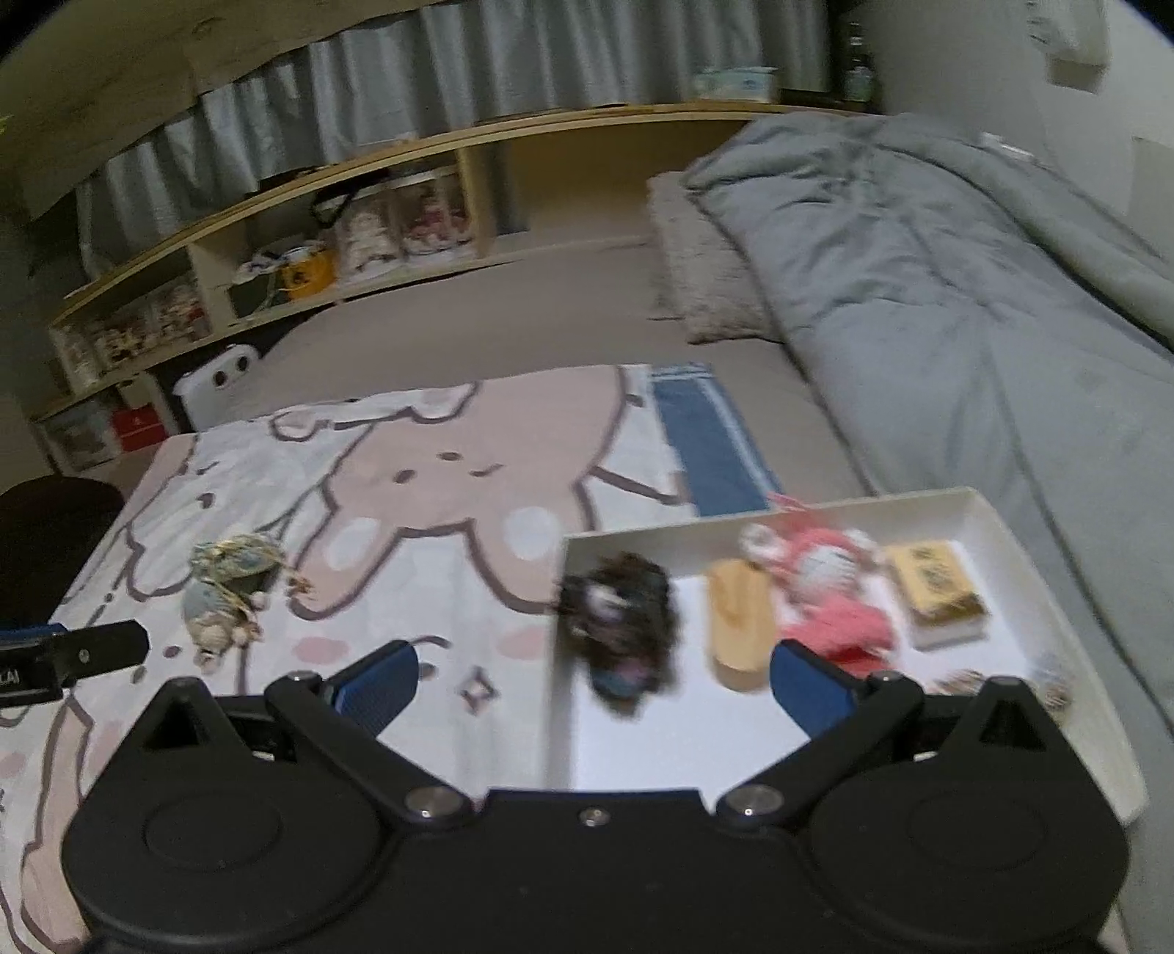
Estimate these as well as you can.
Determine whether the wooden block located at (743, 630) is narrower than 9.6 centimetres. yes
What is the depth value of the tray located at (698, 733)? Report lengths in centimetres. about 29.3 centimetres
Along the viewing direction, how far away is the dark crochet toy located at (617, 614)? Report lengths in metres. about 0.297 metres
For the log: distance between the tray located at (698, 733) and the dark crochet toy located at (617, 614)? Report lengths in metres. about 0.086 metres
